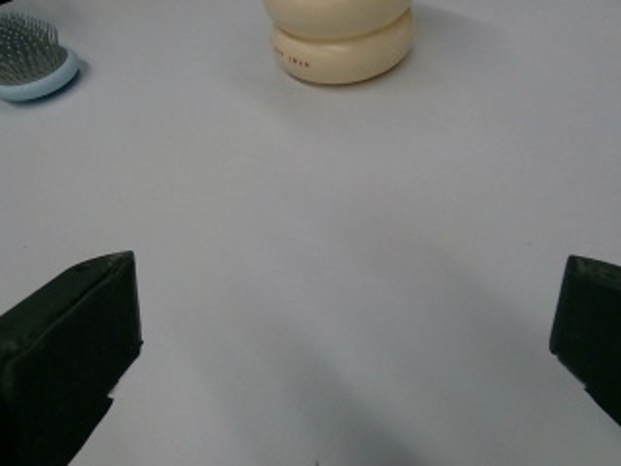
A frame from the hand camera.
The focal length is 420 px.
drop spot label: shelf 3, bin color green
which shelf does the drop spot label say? it says shelf 3.
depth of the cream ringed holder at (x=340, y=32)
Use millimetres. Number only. 258
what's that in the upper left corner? it's a hairbrush with a light blue edge, partly cut off by the frame.
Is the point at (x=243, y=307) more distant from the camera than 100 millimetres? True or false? True
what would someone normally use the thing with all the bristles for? it's normally used for brushing and detangling hair.
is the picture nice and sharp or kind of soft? it's kind of soft and a bit grainy, with dull lighting.
